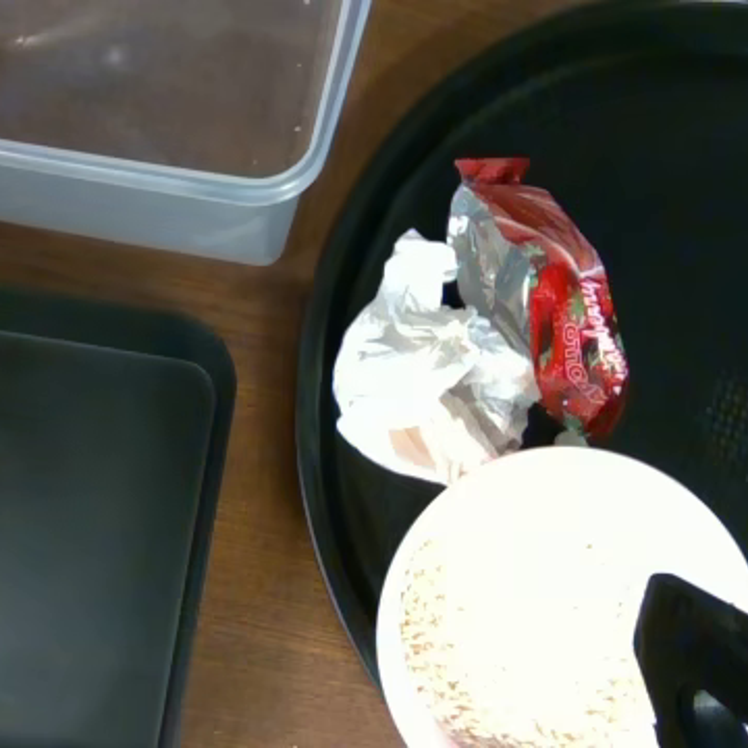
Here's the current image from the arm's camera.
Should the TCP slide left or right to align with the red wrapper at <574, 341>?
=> right
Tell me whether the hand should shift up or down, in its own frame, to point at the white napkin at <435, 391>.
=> down
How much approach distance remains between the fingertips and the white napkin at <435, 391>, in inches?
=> 5.4 in
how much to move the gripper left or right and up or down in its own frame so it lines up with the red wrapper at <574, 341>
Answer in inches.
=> right by 3.6 in, down by 0.8 in
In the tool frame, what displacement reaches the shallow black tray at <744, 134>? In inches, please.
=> right by 7.5 in, up by 1.5 in, forward by 9.6 in
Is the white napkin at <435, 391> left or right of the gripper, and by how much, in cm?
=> right by 4.2 cm
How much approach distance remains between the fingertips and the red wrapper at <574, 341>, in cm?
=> 14.6 cm
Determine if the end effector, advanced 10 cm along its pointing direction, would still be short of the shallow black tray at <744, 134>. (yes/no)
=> yes
